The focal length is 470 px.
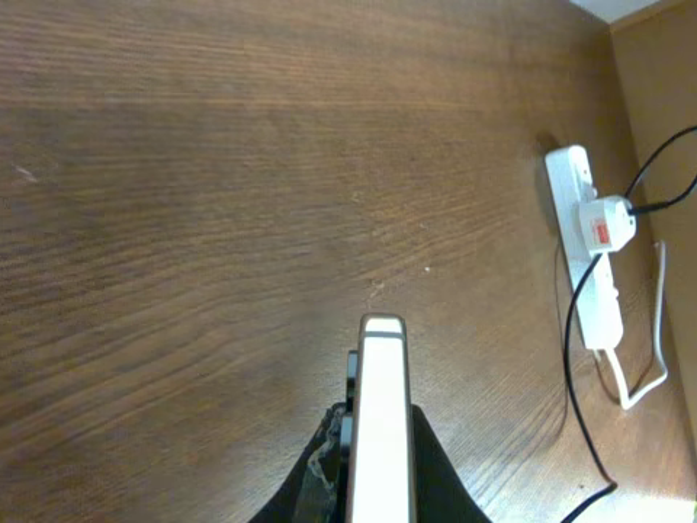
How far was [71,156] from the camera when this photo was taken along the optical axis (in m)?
0.167

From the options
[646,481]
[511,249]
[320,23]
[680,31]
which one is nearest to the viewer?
[320,23]

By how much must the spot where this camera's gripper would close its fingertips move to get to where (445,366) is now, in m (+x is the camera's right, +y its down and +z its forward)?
(0.055, 0.033, 0.199)

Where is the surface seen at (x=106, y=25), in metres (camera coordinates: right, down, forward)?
(-0.089, -0.088, 0.181)

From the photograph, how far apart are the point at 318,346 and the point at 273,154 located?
0.307ft

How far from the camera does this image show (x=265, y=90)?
228mm

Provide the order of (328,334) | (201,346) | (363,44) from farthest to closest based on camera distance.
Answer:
(363,44)
(328,334)
(201,346)

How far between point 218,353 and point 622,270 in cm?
57.2

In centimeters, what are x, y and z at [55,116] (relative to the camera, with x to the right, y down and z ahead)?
(-9.8, -4.9, 16.5)

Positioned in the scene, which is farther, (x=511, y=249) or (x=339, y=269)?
(x=511, y=249)

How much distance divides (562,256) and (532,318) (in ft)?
0.341

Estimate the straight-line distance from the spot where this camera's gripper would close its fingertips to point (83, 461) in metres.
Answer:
0.114

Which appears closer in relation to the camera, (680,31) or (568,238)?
(568,238)

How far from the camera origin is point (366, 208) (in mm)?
265

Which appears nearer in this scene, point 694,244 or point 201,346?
point 201,346

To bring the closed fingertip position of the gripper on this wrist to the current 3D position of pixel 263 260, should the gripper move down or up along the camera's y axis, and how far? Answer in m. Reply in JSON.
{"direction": "up", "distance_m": 0.034}

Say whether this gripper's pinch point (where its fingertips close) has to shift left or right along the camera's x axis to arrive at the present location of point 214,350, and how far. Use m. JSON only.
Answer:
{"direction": "left", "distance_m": 0.059}

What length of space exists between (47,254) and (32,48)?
0.069m

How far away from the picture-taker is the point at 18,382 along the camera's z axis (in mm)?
148

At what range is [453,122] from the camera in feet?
1.126

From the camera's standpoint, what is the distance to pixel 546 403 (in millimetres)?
385

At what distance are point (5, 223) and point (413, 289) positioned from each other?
0.197 metres

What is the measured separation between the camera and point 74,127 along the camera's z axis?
0.169 meters

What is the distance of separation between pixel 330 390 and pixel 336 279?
0.054 meters

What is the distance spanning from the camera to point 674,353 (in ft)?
2.433

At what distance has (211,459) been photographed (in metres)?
0.184

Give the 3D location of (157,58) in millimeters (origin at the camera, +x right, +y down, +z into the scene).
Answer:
(-76, -81, 193)
